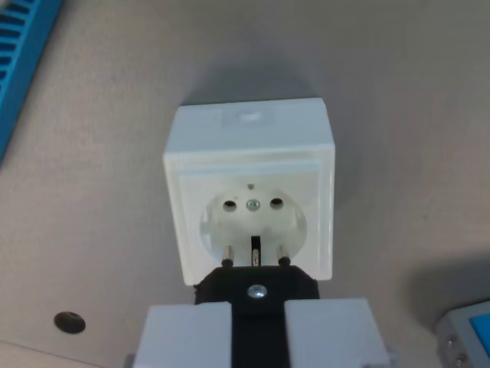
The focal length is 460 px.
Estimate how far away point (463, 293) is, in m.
0.25
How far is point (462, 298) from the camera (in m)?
0.25
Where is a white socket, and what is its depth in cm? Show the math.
Location: (262, 152)
Opposite edges: (169, 195), (333, 188)
Apparent size = √((333 − 169)² + (195 − 188)²) = 164 px
True size ≈ 5.9 cm
Distance from the camera = focal length × true size / apparent size = 460 × 5.9 / 164 = 16.5 cm
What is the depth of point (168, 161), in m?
0.16
